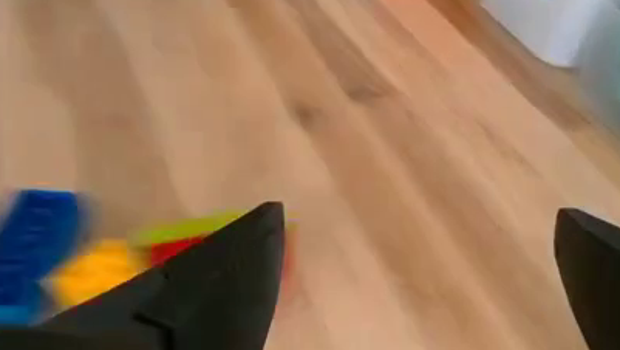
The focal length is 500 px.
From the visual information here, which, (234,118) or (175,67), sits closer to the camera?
(234,118)

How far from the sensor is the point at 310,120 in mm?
349

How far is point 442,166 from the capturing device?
1.063 ft

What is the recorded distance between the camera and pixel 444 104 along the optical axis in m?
0.364

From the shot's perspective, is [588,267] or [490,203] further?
[490,203]

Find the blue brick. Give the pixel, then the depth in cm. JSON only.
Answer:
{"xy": [19, 253], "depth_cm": 25.6}

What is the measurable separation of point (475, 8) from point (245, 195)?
29.4cm

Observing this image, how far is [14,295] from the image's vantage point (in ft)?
0.797

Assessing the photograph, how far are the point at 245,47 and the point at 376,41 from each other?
107mm

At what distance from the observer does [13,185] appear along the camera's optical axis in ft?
1.012

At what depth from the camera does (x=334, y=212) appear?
0.299 meters

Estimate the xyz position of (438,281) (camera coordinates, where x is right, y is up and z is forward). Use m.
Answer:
(0.070, -0.057, 0.271)

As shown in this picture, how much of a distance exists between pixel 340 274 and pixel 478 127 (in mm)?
155

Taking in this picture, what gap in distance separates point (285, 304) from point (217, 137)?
12.6 centimetres

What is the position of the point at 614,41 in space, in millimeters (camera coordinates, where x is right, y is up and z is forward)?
(214, 94, 323)

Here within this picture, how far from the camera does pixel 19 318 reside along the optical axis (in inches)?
9.33

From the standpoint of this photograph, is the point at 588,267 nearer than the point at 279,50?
Yes

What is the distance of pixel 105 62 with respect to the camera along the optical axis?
0.380 metres
